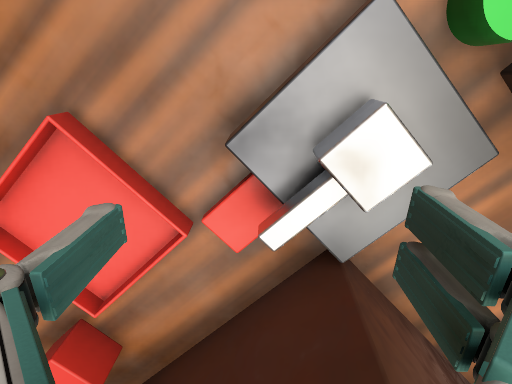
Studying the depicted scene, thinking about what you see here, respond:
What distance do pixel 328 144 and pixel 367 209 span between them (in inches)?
1.69

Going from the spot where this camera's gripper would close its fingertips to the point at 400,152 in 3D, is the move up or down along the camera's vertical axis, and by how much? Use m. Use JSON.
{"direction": "up", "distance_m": 0.036}

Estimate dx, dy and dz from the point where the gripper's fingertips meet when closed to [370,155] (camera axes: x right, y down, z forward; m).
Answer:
(0.057, -0.035, 0.026)

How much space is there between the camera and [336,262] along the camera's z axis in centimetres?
22.0

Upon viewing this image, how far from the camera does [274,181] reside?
19.1 cm

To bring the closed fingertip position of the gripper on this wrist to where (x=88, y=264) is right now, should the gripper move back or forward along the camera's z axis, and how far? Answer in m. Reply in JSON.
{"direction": "back", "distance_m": 0.025}

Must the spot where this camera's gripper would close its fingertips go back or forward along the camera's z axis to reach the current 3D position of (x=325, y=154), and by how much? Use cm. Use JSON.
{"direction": "forward", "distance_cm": 2.7}

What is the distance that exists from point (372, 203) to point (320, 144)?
0.044 metres

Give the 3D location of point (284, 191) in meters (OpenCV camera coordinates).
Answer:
(0.019, 0.000, 0.193)

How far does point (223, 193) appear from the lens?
22.8cm

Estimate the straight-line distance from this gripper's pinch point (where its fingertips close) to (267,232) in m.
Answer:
0.050

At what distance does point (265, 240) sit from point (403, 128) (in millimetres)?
98

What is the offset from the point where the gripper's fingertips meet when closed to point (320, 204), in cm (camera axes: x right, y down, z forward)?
(3.5, -0.8, 4.1)

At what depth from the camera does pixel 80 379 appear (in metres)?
0.247

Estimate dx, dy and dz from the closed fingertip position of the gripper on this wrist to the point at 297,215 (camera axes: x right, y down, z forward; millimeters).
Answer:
(22, -2, 45)

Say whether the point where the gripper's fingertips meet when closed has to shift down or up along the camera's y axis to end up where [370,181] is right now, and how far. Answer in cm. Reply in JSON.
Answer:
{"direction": "up", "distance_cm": 2.1}

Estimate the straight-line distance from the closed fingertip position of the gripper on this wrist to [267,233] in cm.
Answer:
5.1

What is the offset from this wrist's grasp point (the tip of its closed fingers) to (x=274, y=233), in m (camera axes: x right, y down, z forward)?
(0.009, 0.010, 0.050)

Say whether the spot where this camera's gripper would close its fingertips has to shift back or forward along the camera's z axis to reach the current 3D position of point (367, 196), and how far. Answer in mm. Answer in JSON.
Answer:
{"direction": "forward", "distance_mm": 34}

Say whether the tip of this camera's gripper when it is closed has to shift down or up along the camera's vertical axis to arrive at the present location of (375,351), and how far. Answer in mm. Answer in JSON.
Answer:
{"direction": "down", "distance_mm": 64}
